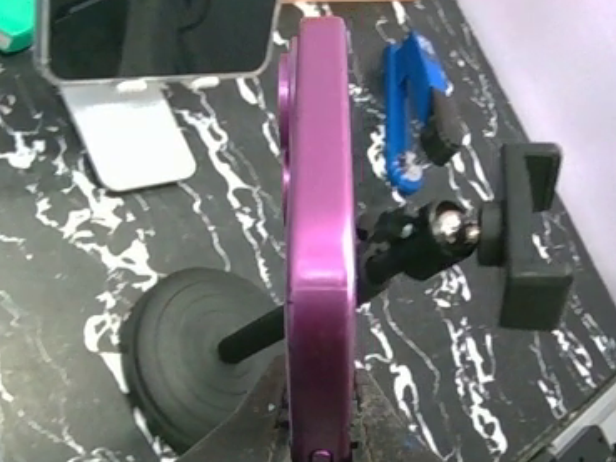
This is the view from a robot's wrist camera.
Report the depth value at the point at column 576, row 231. Measure in millimetres.
752
Checking: how far is the point at column 364, row 397 from my camera right now? Measure in millimetres.
118
What's the range from the camera to the point at column 351, row 309? Measure in millimetres.
80
Compute the depth of the point at column 515, row 207 in camera coordinates. Measure in millimetres.
272
Nearer to camera: the point at column 122, row 164, or the point at column 47, row 69?
point at column 47, row 69
Estimate the true distance between the point at column 122, row 164 and the point at column 364, row 397. Measure in millimetres.
351
In this picture, how far from the camera is the point at column 132, row 442? Measure in millimetres.
377
